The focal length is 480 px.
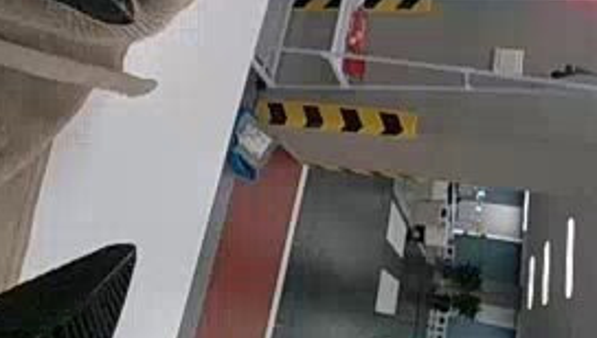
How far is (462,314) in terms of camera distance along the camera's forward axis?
1378.4cm

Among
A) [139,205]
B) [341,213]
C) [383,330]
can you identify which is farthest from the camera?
[383,330]

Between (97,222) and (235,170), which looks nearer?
(97,222)

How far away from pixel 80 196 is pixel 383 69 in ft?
6.521

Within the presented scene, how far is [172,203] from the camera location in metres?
0.463

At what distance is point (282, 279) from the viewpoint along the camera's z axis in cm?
307.1

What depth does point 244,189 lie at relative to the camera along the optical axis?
242.4 centimetres

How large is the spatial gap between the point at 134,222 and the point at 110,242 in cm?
3.0

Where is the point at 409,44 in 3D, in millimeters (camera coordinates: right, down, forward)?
(527, -589, 2203)

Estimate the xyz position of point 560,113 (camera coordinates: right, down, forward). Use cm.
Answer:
(107.4, -22.9, 188.6)

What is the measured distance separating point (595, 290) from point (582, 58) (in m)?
5.367

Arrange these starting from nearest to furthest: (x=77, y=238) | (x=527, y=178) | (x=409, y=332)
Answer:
(x=77, y=238)
(x=527, y=178)
(x=409, y=332)

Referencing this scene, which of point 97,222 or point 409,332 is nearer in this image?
point 97,222

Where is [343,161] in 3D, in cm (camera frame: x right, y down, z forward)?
(26.3, -4.8, 276.9)

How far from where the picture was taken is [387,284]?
6963mm

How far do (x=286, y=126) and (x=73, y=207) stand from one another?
2018mm

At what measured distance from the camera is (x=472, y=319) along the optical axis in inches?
540.88

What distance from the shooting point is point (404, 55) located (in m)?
2.195

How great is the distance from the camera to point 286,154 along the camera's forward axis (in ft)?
9.437

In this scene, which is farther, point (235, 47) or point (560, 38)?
point (560, 38)

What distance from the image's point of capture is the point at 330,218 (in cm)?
393.2

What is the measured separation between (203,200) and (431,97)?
5.736 feet

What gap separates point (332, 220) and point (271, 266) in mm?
1214
